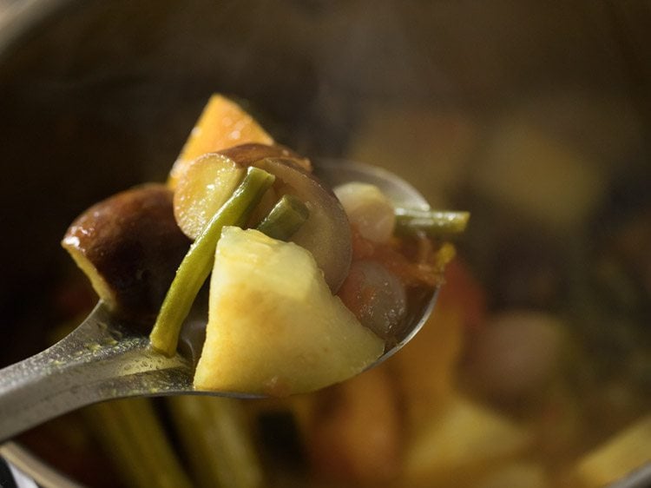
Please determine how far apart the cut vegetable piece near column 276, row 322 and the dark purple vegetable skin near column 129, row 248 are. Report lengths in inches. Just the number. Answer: 3
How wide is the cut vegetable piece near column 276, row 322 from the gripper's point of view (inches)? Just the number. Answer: 2
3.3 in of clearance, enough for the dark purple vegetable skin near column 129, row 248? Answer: Yes.
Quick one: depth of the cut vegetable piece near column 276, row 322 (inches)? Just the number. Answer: 13
